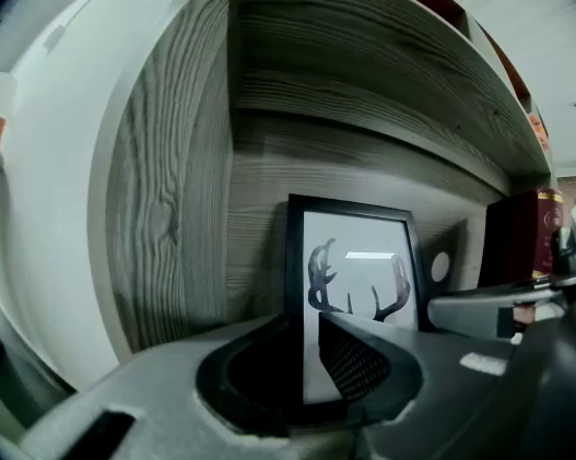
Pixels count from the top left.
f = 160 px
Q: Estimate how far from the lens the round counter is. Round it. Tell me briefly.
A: This image doesn't seem to have a round counter in it.
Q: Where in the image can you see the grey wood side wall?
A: [168, 210]
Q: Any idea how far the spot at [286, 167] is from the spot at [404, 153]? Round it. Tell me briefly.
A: Taking depth into account, the spot at [286, 167] and the spot at [404, 153] are 16 cm apart.
